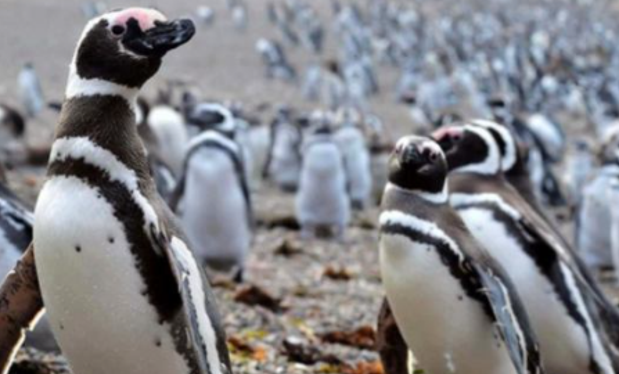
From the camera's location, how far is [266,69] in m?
26.3

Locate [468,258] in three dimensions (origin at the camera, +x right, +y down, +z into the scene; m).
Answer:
(0.54, 0.24, 4.45)

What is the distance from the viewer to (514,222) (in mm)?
5424

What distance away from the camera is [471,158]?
566 cm

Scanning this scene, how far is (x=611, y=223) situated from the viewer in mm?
10295

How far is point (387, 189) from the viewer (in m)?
4.67

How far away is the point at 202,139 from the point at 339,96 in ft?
43.9

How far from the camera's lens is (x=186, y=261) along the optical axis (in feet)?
11.6

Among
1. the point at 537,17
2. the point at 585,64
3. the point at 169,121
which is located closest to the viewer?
the point at 169,121

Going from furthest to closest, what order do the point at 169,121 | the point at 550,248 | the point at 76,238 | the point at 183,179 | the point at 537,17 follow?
the point at 537,17
the point at 169,121
the point at 183,179
the point at 550,248
the point at 76,238

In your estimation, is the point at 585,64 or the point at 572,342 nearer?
the point at 572,342

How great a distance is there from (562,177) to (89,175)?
541 inches

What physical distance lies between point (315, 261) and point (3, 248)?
4.96m

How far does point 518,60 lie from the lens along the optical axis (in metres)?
30.3

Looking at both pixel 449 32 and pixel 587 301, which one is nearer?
pixel 587 301

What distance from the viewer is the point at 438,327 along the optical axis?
452cm

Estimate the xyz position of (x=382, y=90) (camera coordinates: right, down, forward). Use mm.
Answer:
(1500, -1965, 26866)

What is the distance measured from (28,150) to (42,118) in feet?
20.8

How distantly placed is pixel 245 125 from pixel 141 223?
36.9 ft

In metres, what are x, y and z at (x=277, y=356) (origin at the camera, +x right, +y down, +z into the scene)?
(-0.15, 0.79, 6.13)

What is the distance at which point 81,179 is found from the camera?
11.1 ft

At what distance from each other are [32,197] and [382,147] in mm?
5423

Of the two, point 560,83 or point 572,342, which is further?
point 560,83
